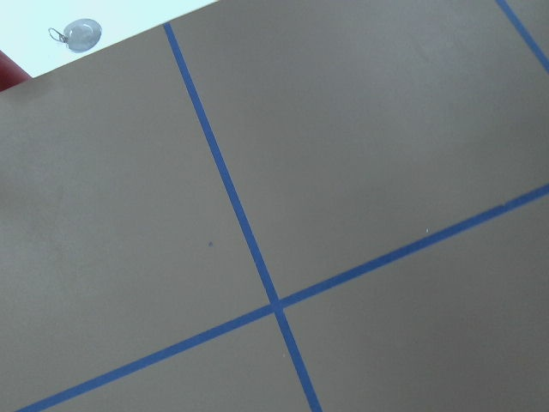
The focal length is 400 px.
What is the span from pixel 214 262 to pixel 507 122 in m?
0.371

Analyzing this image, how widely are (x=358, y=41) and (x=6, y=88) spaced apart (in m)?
0.482

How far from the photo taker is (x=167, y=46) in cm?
52.3

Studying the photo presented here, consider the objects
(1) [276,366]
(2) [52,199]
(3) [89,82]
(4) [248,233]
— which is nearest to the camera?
(1) [276,366]

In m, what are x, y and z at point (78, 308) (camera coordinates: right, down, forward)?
(-0.218, 0.112, 0.443)

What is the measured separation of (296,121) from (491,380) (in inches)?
13.52

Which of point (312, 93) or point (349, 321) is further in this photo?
point (312, 93)

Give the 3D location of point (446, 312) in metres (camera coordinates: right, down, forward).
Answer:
(0.177, 0.107, 0.409)

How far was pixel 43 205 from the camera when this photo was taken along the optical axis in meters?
0.479

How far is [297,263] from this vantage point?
43.5 centimetres

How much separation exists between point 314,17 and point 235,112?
165 mm

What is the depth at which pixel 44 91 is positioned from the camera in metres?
0.521

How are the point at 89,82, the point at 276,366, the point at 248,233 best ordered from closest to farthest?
1. the point at 276,366
2. the point at 248,233
3. the point at 89,82

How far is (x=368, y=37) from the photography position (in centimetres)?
50.1

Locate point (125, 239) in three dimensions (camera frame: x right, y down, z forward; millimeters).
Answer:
(-172, 36, 459)

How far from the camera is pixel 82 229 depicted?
0.467 m

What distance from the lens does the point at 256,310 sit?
1.396 ft

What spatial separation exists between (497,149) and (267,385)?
36.2cm

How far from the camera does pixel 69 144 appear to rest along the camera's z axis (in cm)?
49.8

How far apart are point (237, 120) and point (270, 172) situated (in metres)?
0.081

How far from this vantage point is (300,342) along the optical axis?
413 millimetres

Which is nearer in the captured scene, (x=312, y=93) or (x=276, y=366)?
(x=276, y=366)

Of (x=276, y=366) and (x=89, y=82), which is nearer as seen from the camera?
(x=276, y=366)
